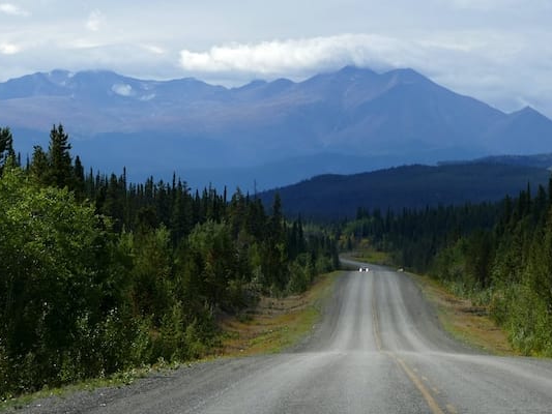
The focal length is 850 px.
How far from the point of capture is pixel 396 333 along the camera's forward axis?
69.5 m

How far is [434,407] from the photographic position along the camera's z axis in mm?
15550

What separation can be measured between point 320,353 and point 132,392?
2378 cm

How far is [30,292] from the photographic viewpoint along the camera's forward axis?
112 feet

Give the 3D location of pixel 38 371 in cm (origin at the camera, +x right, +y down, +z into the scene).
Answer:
(-746, 521, 2799)

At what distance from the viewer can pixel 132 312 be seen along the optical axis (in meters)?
51.9

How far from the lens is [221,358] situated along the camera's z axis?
38.3 metres

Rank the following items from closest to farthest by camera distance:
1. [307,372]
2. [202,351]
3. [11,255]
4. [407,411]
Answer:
[407,411] → [307,372] → [11,255] → [202,351]

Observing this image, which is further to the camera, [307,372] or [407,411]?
[307,372]

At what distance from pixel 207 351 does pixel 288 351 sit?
6.32 m

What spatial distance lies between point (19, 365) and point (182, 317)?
3491 centimetres

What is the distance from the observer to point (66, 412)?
16.0 meters

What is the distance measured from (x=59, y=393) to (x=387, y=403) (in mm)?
8209

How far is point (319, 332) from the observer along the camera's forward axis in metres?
70.5

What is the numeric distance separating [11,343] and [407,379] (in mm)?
15828

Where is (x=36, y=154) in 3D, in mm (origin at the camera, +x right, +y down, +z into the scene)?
(-13820, -3049, 51383)

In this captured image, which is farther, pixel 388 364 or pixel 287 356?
pixel 287 356

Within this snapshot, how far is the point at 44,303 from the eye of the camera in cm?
3016

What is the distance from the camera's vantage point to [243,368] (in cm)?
2719

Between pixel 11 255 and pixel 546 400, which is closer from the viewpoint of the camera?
pixel 546 400

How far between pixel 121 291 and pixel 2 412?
27936 mm

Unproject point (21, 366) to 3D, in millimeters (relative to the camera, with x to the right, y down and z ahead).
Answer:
(-7559, 4787, 26442)

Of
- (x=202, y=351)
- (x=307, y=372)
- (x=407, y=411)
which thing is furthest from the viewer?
(x=202, y=351)
